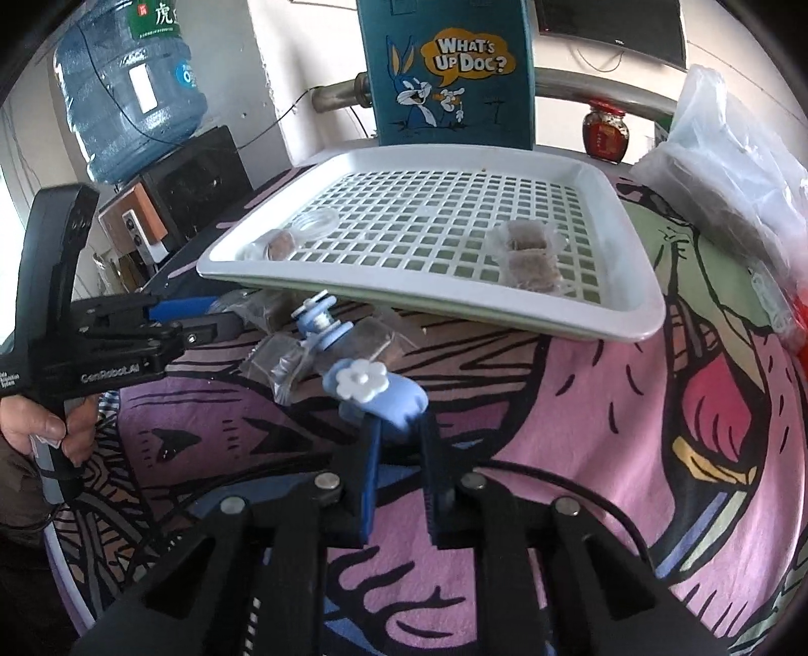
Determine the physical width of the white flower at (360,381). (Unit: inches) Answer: About 0.8in.
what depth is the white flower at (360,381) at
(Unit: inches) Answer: About 4.6in.
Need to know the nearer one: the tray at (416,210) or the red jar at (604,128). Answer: The tray.
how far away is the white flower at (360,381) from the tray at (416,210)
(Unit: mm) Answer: About 179mm.
